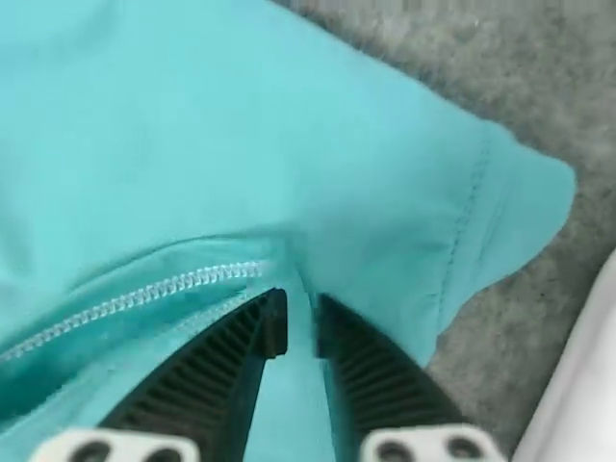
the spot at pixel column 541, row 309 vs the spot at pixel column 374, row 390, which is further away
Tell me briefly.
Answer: The more distant is the spot at pixel column 541, row 309.
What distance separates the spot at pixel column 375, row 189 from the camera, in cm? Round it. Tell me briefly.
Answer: Maybe 13 centimeters.
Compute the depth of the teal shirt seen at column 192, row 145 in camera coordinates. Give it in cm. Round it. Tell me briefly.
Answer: Close to 13 centimeters.
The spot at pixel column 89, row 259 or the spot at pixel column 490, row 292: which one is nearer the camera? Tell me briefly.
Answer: That would be the spot at pixel column 89, row 259.
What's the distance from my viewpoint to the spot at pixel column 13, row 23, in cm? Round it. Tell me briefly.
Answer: I'd estimate 12 centimeters.
